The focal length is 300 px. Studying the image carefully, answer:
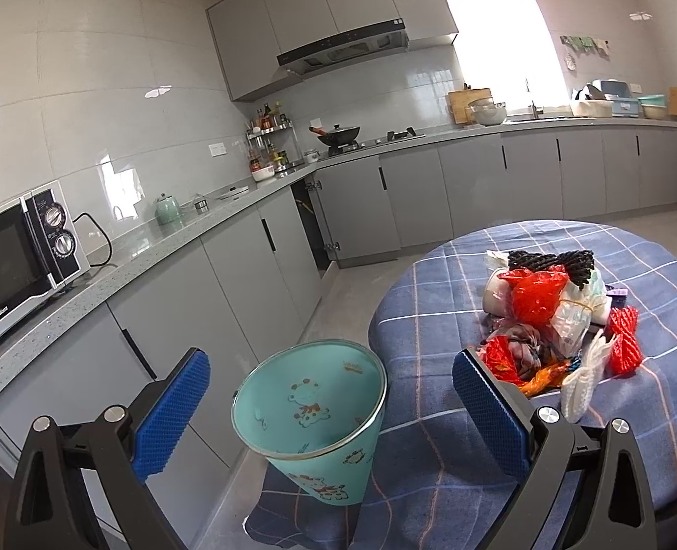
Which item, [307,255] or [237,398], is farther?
[307,255]

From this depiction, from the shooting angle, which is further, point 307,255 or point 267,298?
point 307,255

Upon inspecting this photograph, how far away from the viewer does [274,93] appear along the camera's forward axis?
7.335 ft

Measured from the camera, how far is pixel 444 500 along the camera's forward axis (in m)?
0.22

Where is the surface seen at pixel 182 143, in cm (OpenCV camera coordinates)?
(-93.6, -78.8, 152.8)

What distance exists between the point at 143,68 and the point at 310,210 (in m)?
1.50

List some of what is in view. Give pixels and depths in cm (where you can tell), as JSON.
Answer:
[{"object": "counter", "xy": [175, 238], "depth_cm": 74.5}, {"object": "microwave", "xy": [1, 273]}, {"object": "teal bin", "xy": [315, 415], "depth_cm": 52.6}]

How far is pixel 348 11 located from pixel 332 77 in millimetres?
633

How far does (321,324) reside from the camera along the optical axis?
1647 millimetres

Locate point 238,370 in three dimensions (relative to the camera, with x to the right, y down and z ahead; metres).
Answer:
(-0.343, 0.331, 0.966)

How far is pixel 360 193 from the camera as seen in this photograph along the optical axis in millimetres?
1953

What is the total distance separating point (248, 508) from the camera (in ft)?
2.33

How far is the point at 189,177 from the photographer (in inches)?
62.47

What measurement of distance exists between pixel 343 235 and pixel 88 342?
1790 mm

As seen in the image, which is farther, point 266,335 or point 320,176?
point 320,176

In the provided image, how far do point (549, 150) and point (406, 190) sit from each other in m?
1.06

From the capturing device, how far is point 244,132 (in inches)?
86.02

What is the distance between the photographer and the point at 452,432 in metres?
0.25
